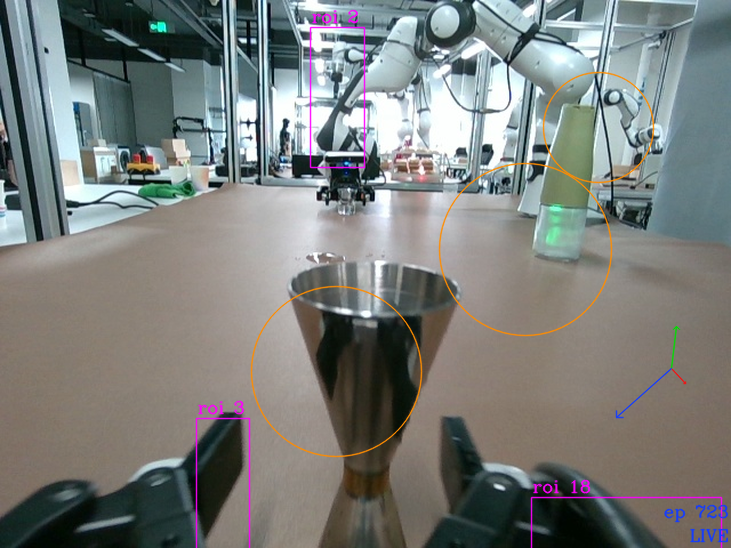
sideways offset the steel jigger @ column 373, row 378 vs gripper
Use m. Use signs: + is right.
0.01
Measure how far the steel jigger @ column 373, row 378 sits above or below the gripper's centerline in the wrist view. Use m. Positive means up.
0.04
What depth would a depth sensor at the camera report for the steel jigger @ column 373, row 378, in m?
0.11
